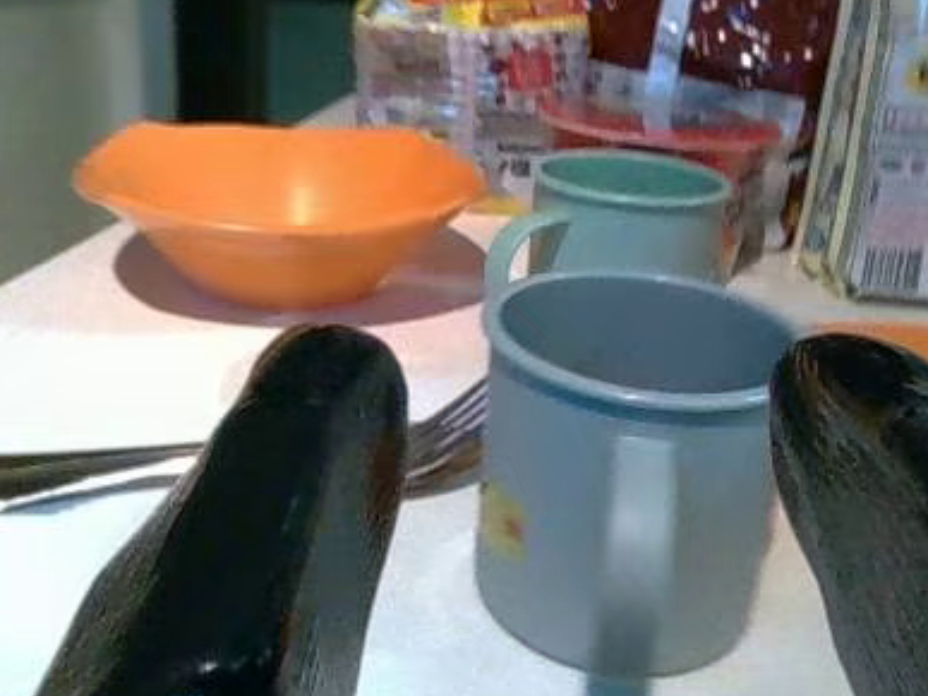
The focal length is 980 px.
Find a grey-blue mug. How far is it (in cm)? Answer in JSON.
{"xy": [629, 459], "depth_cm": 20.6}
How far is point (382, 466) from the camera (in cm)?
9.4
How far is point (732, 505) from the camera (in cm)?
21.7
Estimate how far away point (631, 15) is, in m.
0.564
